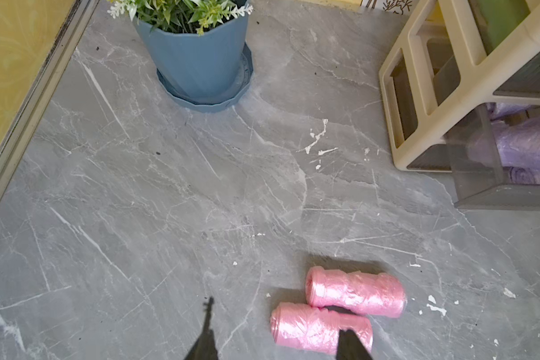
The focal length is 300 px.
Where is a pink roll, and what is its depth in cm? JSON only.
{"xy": [305, 327], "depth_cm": 29.5}
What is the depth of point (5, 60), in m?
0.391
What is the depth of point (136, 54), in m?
0.431
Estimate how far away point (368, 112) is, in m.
0.438
